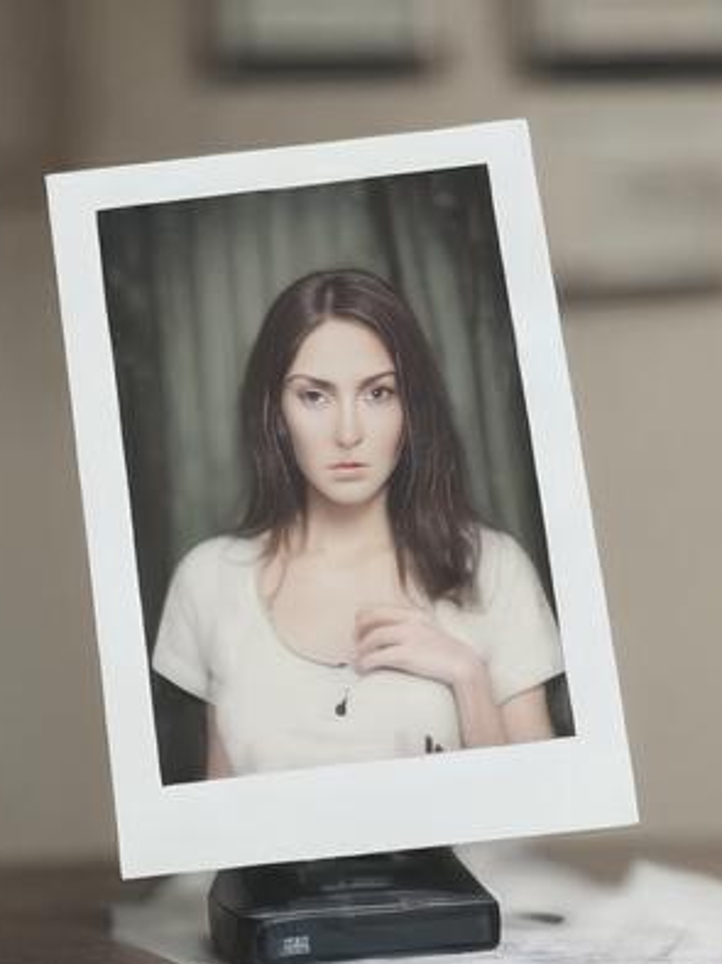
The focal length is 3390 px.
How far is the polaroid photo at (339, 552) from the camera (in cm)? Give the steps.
Endpoints: (302, 144), (382, 851)
Real size ≈ 10.6 cm
Apparent size = √((382 - 302)² + (851 - 144)²) = 712 px
Distance = focal length × real size / apparent size = 3390 × 10.6 / 712 = 50.5 cm
